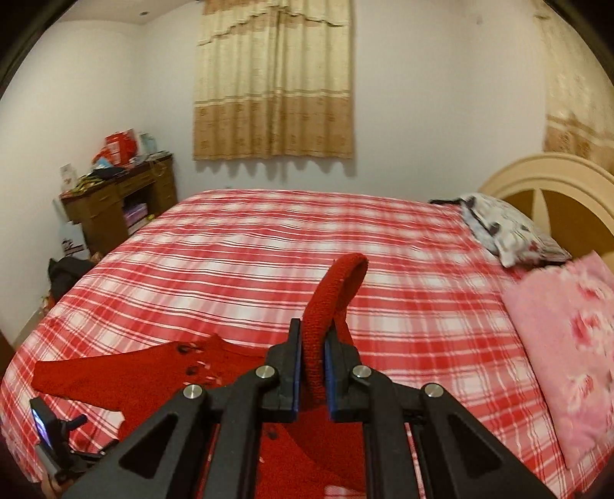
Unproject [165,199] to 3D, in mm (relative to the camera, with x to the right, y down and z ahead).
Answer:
(-1503, -676, 2056)

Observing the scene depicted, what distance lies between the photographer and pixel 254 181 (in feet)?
6.954

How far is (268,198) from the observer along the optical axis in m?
1.189

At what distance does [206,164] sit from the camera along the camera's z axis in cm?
207.0

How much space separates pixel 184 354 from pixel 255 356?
152 millimetres

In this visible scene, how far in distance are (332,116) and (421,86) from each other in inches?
33.32

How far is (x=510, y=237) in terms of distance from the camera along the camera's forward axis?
0.657 meters

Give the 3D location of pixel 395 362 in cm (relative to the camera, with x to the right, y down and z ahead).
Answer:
(16.8, 19.5, 41.6)

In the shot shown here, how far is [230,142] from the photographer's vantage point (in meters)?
1.871

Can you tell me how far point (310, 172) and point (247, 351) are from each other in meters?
1.856

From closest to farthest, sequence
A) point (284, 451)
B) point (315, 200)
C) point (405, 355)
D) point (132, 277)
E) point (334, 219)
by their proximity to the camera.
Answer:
1. point (284, 451)
2. point (405, 355)
3. point (132, 277)
4. point (334, 219)
5. point (315, 200)

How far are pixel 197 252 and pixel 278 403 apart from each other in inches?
30.44

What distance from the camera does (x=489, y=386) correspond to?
33.0 cm

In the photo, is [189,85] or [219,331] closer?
[219,331]

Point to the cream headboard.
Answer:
[557,184]

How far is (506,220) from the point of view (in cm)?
71.3

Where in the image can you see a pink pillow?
(568, 346)

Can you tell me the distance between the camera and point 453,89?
131.6cm

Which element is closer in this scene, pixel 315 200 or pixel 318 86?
pixel 315 200

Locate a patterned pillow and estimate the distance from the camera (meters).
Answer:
[510,234], 0.661 meters
